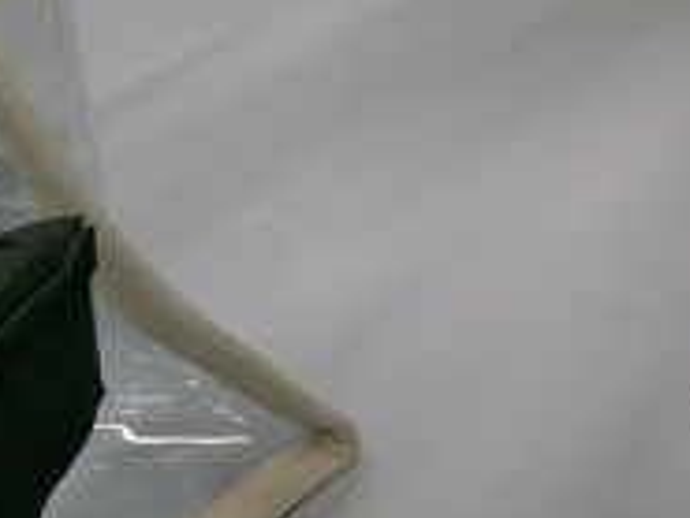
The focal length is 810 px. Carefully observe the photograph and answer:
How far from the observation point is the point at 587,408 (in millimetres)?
170

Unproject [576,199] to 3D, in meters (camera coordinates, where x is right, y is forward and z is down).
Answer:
(0.063, 0.219, -0.016)

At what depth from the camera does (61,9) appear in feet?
1.26

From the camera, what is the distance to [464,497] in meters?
0.16

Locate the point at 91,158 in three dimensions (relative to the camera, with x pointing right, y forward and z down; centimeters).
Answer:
(-8.6, 27.5, -3.4)

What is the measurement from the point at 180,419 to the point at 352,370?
1.62 inches

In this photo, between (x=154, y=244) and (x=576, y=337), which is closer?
(x=576, y=337)

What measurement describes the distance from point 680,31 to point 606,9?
31 mm

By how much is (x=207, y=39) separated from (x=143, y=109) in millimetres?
52

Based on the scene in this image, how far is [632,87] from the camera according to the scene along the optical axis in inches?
9.97

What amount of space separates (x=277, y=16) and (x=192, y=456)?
0.21m

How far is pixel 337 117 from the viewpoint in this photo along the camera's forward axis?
0.886ft

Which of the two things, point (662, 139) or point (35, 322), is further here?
point (662, 139)

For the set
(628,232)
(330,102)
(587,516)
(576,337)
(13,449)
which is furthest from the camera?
(330,102)

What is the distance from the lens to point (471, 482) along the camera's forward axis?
0.16m

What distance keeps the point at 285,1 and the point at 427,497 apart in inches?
9.62

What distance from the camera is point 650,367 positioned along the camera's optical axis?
0.17 meters

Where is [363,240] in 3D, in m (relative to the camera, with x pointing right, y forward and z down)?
(0.005, 0.222, -0.005)

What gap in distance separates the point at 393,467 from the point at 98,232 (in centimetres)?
8.2

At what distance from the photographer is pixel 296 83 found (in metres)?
0.29

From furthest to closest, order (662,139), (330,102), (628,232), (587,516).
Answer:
(330,102) → (662,139) → (628,232) → (587,516)

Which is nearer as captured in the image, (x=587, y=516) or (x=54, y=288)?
(x=54, y=288)

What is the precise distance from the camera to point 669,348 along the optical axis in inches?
6.99
